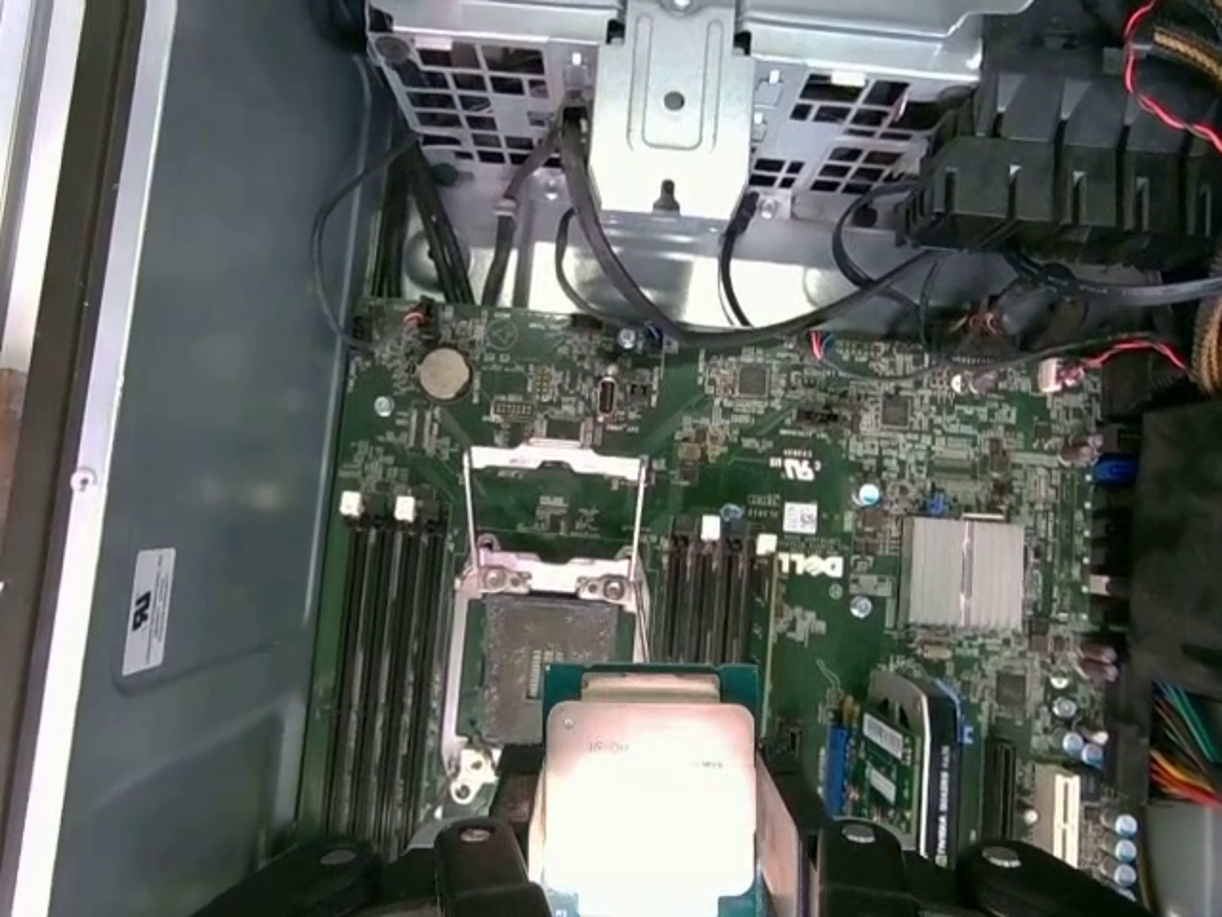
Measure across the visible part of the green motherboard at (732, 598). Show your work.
Actual span: about 29.9 cm
Opposite edges: (326, 574), (1084, 620)
Span in pixels = sqrt((1084 - 326)^2 + (620 - 574)^2) = 759 px
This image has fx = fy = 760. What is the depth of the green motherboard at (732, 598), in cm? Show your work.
Depth = focal length * actual span / span in pixels = 760 * 29.9 / 759 = 29.9 cm
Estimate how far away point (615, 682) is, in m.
0.16
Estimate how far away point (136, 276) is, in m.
0.15
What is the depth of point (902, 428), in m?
0.30
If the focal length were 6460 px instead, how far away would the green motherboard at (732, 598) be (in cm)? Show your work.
Depth = focal length * actual span / span in pixels = 6460 * 29.9 / 759 = 254.5 cm
